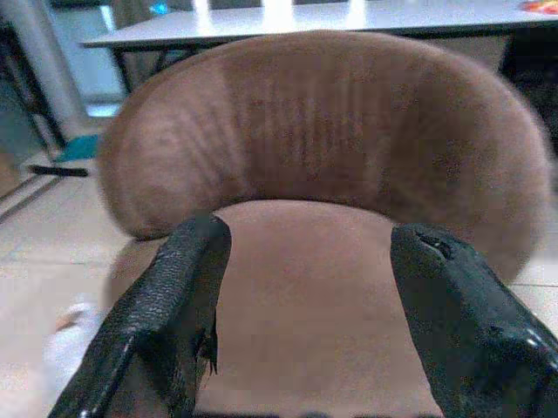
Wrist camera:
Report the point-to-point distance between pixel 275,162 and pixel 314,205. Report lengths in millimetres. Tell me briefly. Best guess: 142 millimetres.
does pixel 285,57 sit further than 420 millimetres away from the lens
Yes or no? yes
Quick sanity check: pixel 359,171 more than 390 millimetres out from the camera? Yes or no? yes
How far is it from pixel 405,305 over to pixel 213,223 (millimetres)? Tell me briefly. Straight line: 53 millimetres.
